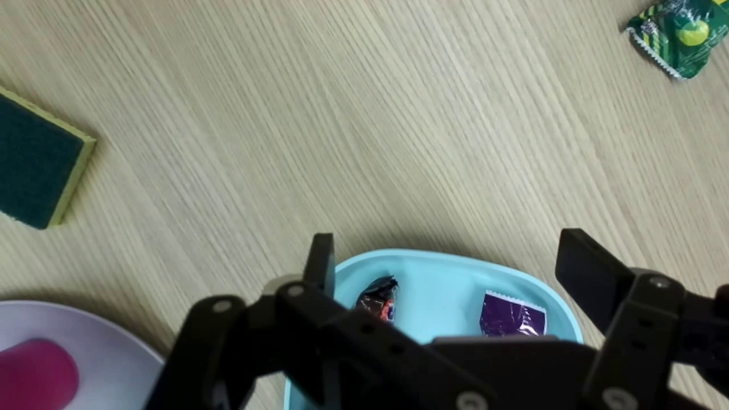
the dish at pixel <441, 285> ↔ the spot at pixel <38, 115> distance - 0.284 m
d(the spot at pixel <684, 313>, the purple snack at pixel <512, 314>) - 0.171 m
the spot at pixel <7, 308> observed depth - 0.297 m
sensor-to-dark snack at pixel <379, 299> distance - 0.279 m
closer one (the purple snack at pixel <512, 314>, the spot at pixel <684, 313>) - the spot at pixel <684, 313>
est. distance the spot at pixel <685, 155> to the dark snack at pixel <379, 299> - 0.220 m
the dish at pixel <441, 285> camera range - 0.288 m
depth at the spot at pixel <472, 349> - 0.095 m
